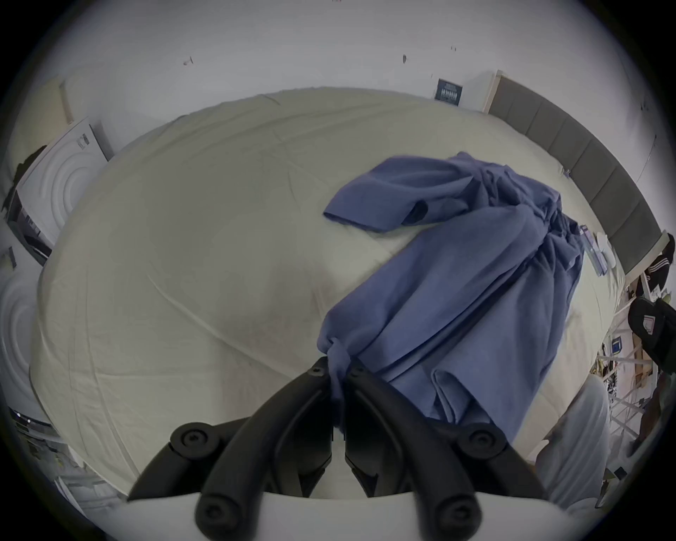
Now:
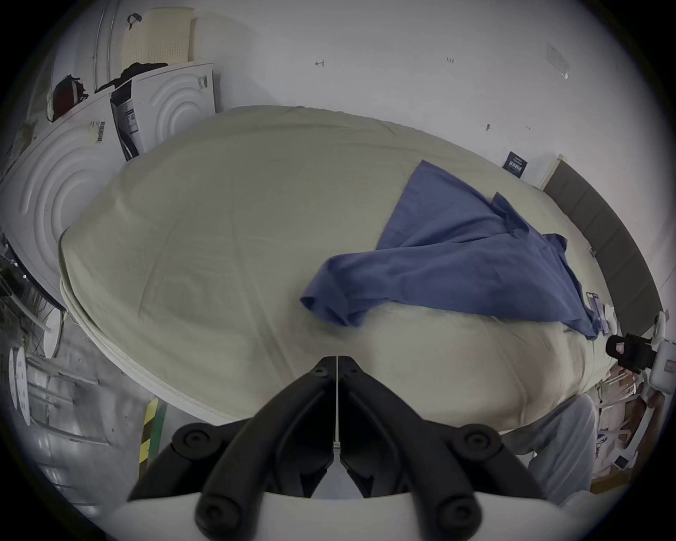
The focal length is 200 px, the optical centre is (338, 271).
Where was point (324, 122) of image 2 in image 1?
[191, 130]
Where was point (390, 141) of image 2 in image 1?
[265, 118]
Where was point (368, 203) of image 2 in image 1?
[192, 266]
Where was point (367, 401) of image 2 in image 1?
on the gripper
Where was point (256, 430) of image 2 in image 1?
on the gripper
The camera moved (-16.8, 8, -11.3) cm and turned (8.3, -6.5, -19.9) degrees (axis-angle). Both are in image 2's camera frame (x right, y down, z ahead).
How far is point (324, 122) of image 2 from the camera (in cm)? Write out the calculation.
Match in image 1: (191, 130)
Lens distortion: too large to triangulate
Depth ≈ 57.9 cm
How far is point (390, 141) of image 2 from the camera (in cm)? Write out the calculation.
Match in image 1: (265, 118)
Lens distortion: too large to triangulate
Depth ≈ 52.4 cm
